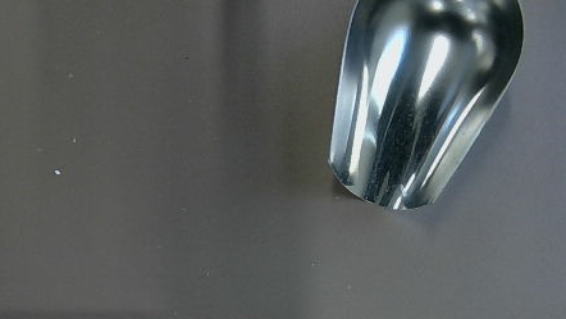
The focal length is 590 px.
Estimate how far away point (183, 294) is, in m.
0.38
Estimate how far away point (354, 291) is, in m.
0.37
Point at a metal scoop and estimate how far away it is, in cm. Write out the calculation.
Pixel: (433, 45)
Opposite edges: (346, 41), (510, 78)
Size in pixels = sqrt((510 - 346)^2 + (78 - 41)^2) = 168 px
Actual size ≈ 9.4 cm
Depth = focal length * actual size / size in pixels = 590 * 9.4 / 168 = 33.0 cm
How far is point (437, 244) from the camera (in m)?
0.36
